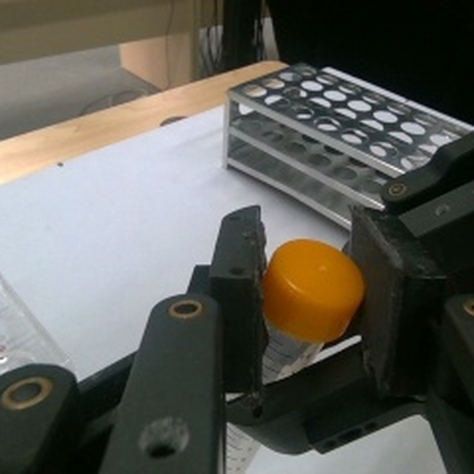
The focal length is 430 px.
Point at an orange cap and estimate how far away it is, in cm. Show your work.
Pixel: (315, 287)
Edges: (267, 269), (354, 312)
Span in the image = √((354 - 267)² + (312 - 269)²) = 97 px
Actual span ≈ 2.0 cm
Distance from the camera = focal length · actual span / span in the image = 430 · 2.0 / 97 = 8.9 cm
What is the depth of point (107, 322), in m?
0.25
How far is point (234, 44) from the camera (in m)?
1.45
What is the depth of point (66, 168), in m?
0.36
